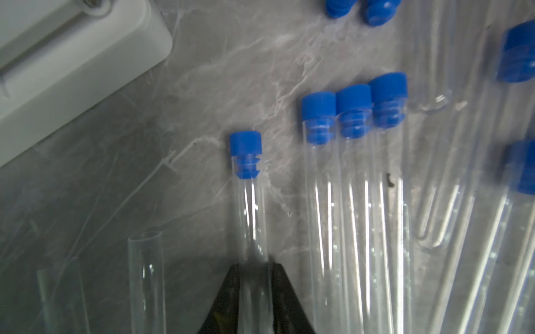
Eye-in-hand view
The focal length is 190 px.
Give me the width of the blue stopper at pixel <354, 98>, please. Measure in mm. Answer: 15 millimetres
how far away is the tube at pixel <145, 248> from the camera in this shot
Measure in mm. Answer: 102 millimetres
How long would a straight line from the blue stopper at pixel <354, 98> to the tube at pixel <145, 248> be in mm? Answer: 127 millimetres
